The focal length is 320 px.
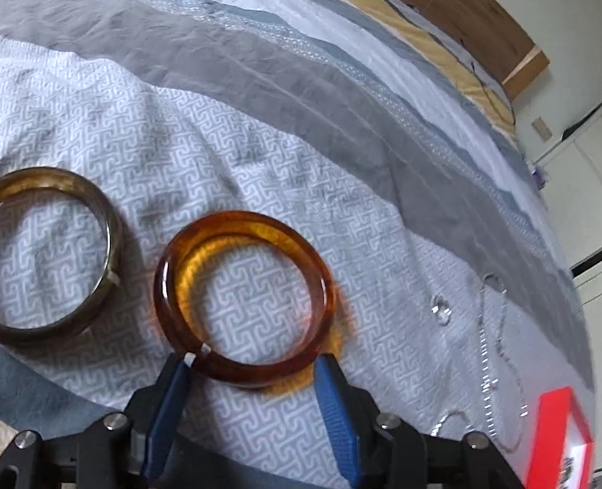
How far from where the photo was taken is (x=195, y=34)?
0.740 ft

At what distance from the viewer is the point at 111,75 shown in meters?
0.149

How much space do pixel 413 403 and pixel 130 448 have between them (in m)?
0.140

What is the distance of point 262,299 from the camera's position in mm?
127

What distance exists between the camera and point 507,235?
34.1 cm

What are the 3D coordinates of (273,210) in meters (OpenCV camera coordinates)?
(-0.013, -0.017, 0.156)

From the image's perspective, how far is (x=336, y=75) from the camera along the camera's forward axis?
28.8 centimetres

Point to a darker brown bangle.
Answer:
[33,260]

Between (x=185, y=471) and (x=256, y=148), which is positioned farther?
(x=256, y=148)

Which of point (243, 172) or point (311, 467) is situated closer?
point (311, 467)

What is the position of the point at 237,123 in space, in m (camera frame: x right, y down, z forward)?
(-0.036, -0.073, 0.178)

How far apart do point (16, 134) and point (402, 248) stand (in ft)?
0.757

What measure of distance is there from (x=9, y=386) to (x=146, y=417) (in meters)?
0.057

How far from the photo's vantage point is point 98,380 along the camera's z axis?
8.2 cm

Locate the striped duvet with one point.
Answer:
(205,85)

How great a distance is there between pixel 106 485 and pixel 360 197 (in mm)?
191

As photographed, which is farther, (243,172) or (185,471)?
(243,172)

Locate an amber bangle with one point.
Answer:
[244, 300]

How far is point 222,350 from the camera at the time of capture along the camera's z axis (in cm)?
10.6

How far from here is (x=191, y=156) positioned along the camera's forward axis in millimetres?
145
